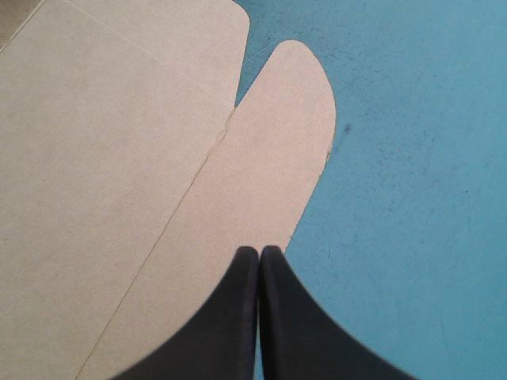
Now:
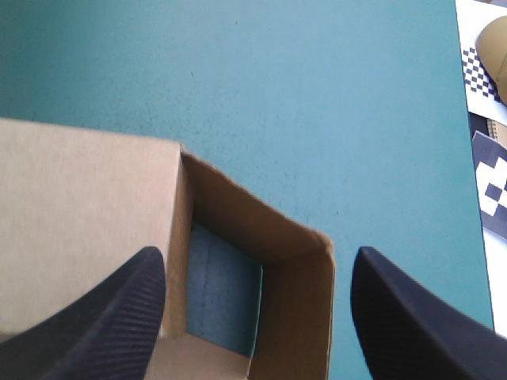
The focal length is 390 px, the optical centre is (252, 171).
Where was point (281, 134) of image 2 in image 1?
[434, 93]
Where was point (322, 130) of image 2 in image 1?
[478, 107]
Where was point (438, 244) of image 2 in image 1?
out of view
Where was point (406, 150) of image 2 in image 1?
out of view
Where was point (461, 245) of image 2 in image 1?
out of view
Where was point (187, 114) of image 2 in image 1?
[348, 37]
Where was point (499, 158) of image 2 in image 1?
out of view
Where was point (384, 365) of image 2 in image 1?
on the gripper
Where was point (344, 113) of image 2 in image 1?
[506, 101]
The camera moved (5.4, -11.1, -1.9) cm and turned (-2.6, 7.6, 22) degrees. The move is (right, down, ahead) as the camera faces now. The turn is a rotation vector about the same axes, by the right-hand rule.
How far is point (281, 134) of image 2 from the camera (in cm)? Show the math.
Match in image 1: (434, 93)
Lens distortion: small
Without the rotation = (434, 93) rotated by (2.6, -7.6, -22) degrees = (334, 28)
Disparity in y = 28 - 134 = -106 px
Pixels from centre = 28 - 171 = -143 px
Depth = (focal length × move down - pixels from centre × move ahead) / disparity = (390 × (-11.1) - (-143) × (-1.9)) / (-106) = (-4329 - 271.7) / (-106) = -4600.7 / (-106) = 43.4 cm
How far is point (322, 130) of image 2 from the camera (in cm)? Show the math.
Match in image 1: (478, 107)
Lens distortion: small
Without the rotation = (478, 107) rotated by (2.6, -7.6, -22) degrees = (376, 26)
Disparity in y = 26 - 130 = -104 px
Pixels from centre = 26 - 171 = -145 px
Depth = (focal length × move down - pixels from centre × move ahead) / disparity = (390 × (-11.1) - (-145) × (-1.9)) / (-104) = (-4329 - 275.5) / (-104) = -4604.5 / (-104) = 44.3 cm
